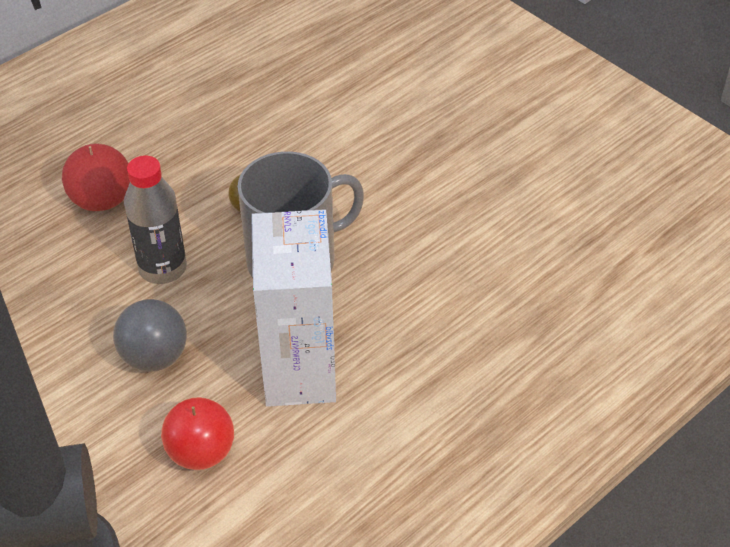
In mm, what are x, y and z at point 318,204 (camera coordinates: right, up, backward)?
(-43, 64, -1152)

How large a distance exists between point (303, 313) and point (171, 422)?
0.489ft

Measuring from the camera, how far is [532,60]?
145.5 cm

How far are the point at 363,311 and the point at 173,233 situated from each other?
0.646 ft

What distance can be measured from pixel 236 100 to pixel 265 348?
17.11 inches

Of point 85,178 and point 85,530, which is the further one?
point 85,178

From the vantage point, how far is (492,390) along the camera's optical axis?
3.750 ft

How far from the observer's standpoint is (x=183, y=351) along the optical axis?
46.24 inches

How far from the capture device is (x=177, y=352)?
113.2 cm

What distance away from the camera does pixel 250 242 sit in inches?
46.91

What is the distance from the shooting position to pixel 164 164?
134.2 cm

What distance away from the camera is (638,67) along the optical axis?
110.75 inches

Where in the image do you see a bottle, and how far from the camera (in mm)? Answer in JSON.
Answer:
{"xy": [153, 222], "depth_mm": 1165}

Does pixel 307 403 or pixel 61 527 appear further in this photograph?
pixel 307 403

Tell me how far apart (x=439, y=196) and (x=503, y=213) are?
2.76 inches

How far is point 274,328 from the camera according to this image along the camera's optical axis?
3.438 feet

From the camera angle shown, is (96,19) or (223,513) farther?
(96,19)

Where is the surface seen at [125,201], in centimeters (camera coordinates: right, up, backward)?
(-22.4, 6.7, -116.5)
